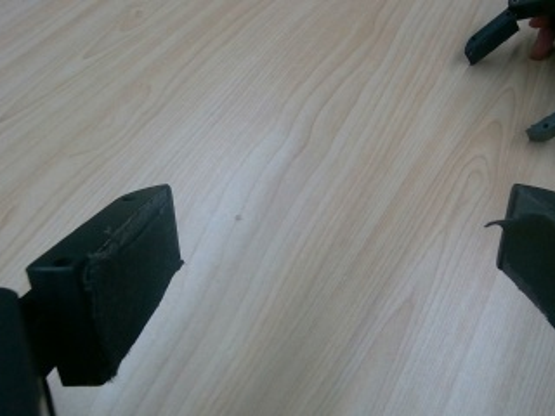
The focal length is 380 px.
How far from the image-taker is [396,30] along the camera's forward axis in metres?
0.316

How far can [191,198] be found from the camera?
24.5cm

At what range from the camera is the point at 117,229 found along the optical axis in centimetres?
7.5

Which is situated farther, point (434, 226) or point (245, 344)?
point (434, 226)

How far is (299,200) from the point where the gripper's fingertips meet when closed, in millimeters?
132

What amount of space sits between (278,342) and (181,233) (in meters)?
0.088

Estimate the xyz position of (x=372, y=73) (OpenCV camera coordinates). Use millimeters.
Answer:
(75, -107, 293)

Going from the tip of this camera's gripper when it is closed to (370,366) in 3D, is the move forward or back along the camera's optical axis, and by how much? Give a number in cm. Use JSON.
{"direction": "forward", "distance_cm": 8.4}

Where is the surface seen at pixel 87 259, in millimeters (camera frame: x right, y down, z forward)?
(-31, 9, 66)

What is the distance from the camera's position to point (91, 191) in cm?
25.0

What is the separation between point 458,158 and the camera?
25.3cm

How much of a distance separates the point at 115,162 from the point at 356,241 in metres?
0.167

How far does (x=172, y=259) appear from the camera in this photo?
94mm

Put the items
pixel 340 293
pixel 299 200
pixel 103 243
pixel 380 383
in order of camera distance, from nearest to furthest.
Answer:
pixel 103 243
pixel 380 383
pixel 340 293
pixel 299 200

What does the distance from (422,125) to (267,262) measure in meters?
0.151

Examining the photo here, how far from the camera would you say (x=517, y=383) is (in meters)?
0.186

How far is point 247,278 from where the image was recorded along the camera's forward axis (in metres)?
0.220

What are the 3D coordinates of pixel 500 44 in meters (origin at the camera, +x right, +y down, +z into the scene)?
(0.174, -0.128, 0.277)

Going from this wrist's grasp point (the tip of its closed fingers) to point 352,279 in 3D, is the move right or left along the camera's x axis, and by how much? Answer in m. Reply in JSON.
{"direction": "right", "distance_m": 0.024}

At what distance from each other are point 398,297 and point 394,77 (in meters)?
0.176

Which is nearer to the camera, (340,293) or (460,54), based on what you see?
(340,293)

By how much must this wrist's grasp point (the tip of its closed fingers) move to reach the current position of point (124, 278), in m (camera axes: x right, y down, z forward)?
(-0.049, 0.011, -0.037)

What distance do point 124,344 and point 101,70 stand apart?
0.924 feet

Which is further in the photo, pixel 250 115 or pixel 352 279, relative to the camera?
pixel 250 115

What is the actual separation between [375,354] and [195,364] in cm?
9.5

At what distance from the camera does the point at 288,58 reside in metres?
0.303

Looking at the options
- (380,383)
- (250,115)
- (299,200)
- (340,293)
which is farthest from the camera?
(250,115)
